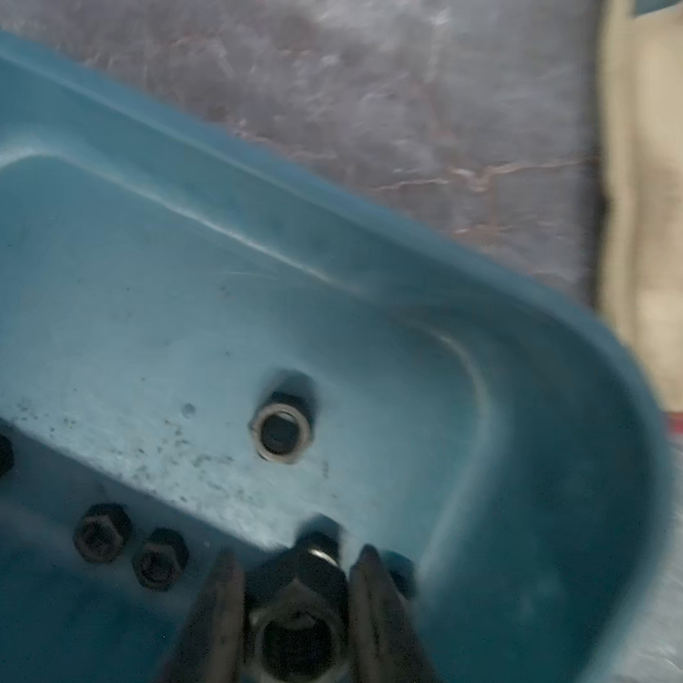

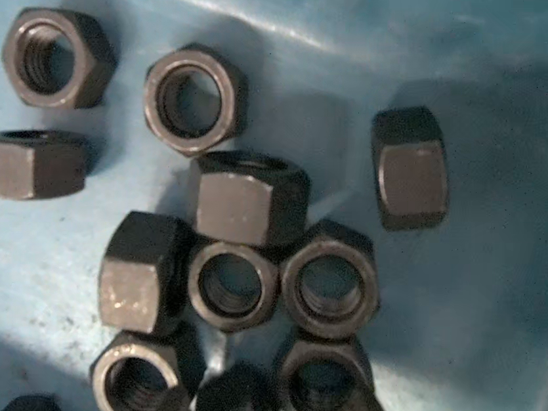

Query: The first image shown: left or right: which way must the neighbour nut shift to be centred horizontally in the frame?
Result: right
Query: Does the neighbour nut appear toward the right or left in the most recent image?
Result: left
